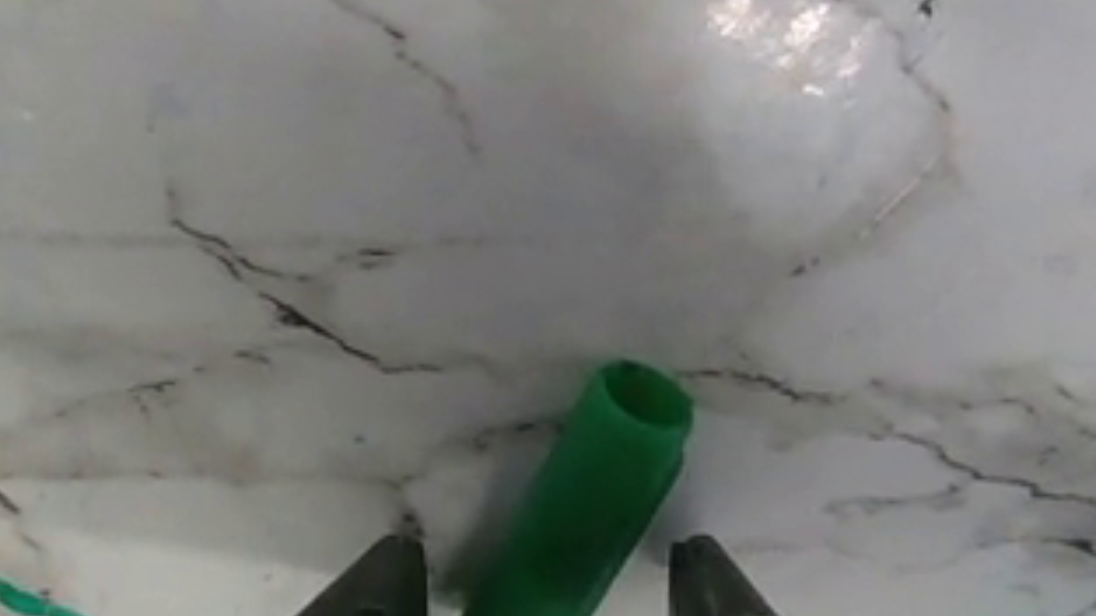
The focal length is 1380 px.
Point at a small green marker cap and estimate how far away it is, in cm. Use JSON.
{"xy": [607, 474], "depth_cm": 13.6}
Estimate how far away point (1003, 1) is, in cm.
11.6
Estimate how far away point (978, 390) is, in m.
0.144
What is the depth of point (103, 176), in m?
0.118
